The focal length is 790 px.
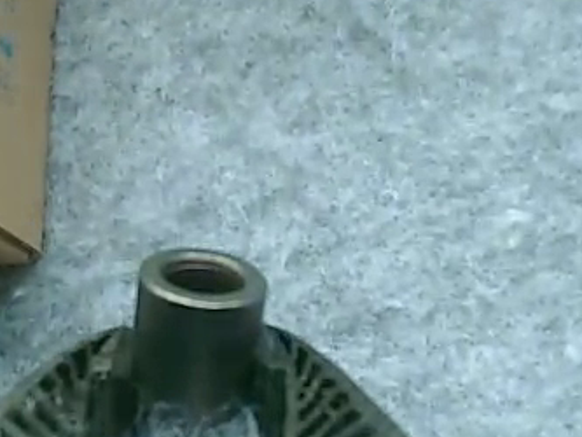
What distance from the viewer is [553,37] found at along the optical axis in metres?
0.193

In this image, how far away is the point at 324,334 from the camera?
0.592ft

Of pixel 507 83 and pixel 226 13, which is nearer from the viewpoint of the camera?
pixel 507 83

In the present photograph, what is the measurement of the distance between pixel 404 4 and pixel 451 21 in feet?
0.043

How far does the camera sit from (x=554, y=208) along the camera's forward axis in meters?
0.180

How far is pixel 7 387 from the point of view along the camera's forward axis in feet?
0.624

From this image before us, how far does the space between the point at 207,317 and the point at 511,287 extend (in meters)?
0.097

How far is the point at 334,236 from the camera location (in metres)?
0.188

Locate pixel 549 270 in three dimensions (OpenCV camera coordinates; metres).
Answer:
(0.056, 0.011, 0.176)

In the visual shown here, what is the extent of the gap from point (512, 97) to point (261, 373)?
0.364 ft

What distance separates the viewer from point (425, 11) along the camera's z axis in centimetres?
20.2

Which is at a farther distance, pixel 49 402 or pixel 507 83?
pixel 507 83

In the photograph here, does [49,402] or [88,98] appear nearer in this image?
[49,402]

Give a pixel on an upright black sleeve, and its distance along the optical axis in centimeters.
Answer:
(203, 299), 10.0 centimeters

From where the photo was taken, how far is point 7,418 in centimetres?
9.5

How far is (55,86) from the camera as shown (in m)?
0.217

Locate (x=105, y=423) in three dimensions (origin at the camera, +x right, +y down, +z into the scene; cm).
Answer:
(-2.5, 2.7, 10.4)

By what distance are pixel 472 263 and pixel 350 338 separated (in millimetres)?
32
